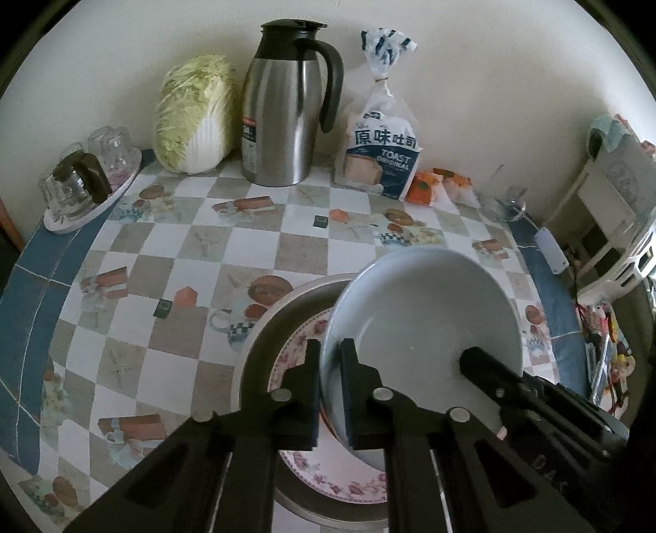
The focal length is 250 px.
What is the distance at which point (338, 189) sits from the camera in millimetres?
415

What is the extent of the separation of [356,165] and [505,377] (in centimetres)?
36.9

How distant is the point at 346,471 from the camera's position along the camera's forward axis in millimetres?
165

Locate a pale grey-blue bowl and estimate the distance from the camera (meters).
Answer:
[422, 324], 0.141 meters

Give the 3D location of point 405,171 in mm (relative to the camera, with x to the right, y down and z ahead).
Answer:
(128, -179, 369)

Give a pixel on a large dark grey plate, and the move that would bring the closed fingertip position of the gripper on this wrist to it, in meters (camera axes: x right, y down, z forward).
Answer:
[263, 340], offset (-0.051, 0.013, 0.064)

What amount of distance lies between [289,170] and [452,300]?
13.33 inches

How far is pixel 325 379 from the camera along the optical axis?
0.10 metres

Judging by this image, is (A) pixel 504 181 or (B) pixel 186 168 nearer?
(B) pixel 186 168

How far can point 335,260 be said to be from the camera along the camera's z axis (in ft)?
1.08

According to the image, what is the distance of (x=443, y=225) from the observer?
41.4 cm

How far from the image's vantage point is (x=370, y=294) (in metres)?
0.13

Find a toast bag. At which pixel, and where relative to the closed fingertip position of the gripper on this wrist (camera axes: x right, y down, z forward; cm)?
[381, 135], offset (8.2, -25.3, 19.4)

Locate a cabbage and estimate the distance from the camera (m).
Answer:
(193,115), 0.268 m

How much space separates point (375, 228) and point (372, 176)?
0.317 feet

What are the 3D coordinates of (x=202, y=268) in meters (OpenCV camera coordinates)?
(-0.156, -0.016, 0.289)

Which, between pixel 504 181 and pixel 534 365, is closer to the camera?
pixel 534 365

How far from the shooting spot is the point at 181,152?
314 mm

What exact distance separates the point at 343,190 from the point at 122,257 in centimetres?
37.4

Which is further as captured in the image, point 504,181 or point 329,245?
point 504,181

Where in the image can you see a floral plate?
(336, 480)

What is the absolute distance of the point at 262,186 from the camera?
392mm

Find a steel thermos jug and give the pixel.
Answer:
[287, 111]
